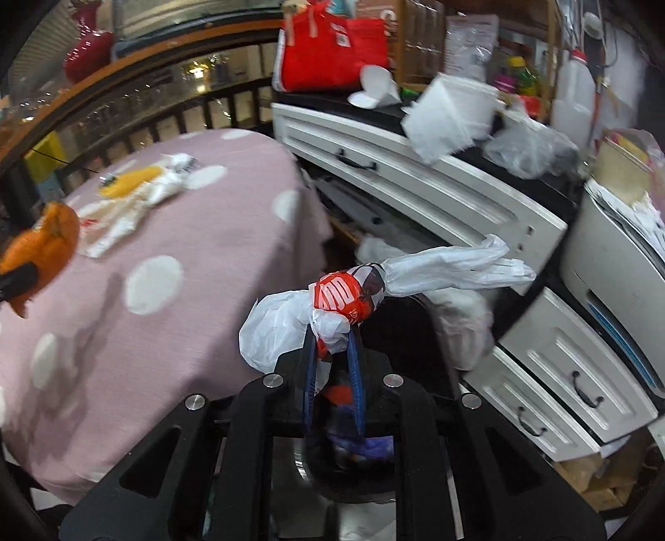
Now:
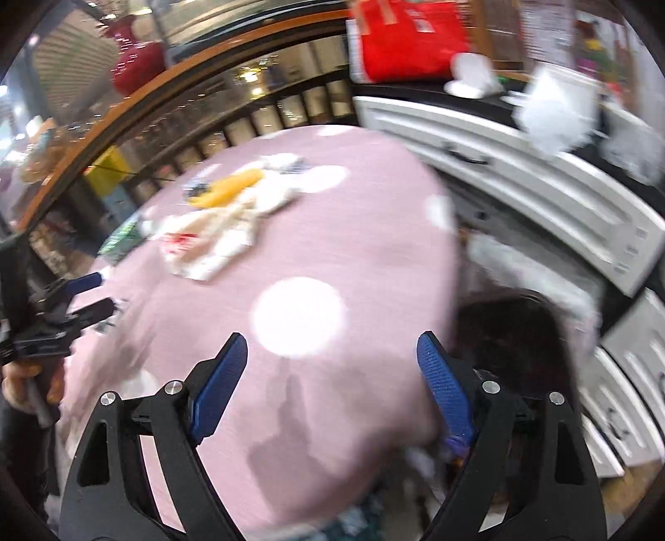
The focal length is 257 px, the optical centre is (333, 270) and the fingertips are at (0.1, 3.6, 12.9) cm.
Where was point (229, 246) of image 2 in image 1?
[118, 229]
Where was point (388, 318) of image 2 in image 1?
[213, 287]
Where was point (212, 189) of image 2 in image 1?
[118, 182]
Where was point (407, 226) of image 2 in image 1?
[254, 215]
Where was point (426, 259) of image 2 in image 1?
[258, 241]
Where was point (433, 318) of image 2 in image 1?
[247, 287]
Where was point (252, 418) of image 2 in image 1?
[101, 364]
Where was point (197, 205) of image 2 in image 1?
[106, 195]
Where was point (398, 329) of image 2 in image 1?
[218, 296]
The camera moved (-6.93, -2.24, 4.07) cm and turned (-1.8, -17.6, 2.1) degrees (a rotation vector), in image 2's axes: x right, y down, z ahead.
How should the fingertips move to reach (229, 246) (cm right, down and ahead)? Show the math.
In image 1: (118, 229)
Lens distortion: too large to triangulate
Depth by eye ≈ 23.4 cm
Right of the camera ≈ -10.2 cm
Down from the camera ≈ -2.4 cm
Offset = (right, down, depth) - fingertips = (-10.2, -2.4, 23.4) - (0.1, 3.6, 12.9) = (-10.3, -6.0, 10.5) cm
Between the fingers? no
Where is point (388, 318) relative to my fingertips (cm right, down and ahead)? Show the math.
In image 1: (213, 287)
Lens distortion: too large to triangulate
Depth by eye ≈ 16.4 cm
Right of the camera ≈ 3.6 cm
Down from the camera ≈ 3.2 cm
Offset = (right, down, depth) - fingertips = (3.6, 3.2, 16.4) - (0.1, 3.6, 12.9) = (3.5, -0.4, 3.5) cm
Between the fingers? no
